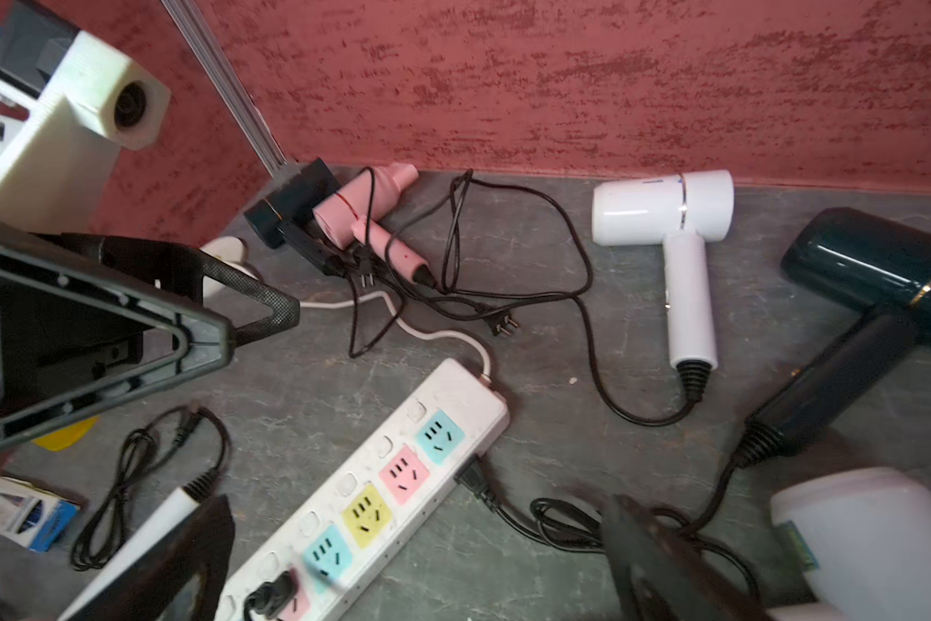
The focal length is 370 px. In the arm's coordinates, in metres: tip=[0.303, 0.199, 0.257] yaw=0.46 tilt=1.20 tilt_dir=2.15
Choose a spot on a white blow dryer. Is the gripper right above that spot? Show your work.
White blow dryer: at (676, 209)
Going straight down, the gripper lands at: (518, 612)
Error right in the image: about 0.207 m
Error up in the image: about 0.286 m
Image right, in the arm's axes = (cos(yaw), sin(yaw)) = (cos(0.46), sin(0.46)) = (0.896, 0.444)
Image up, in the arm's axes = (-sin(yaw), cos(yaw)) = (-0.444, 0.896)
Move = error right * image right + error up * image up = 0.207 * (0.896, 0.444) + 0.286 * (-0.444, 0.896) = (0.058, 0.348) m
Target = tip + move = (0.303, 0.199) + (0.058, 0.348) = (0.361, 0.547) m
Distance to move = sqrt(0.058^2 + 0.348^2) = 0.353 m
Lined up (within 0.02 m)? 0.353 >= 0.02, so no
